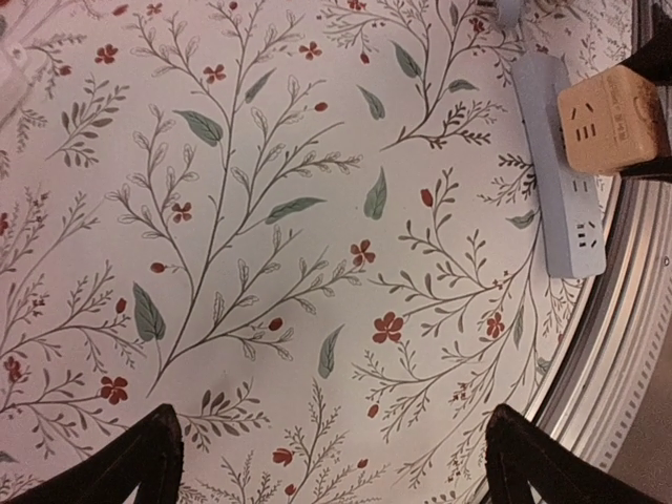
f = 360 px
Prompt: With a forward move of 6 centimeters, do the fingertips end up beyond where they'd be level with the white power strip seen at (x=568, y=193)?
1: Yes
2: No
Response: 2

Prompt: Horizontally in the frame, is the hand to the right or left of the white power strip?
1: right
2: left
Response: 2

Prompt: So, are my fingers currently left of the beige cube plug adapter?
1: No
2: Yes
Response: 2

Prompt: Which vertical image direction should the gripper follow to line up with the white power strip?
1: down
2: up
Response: 2

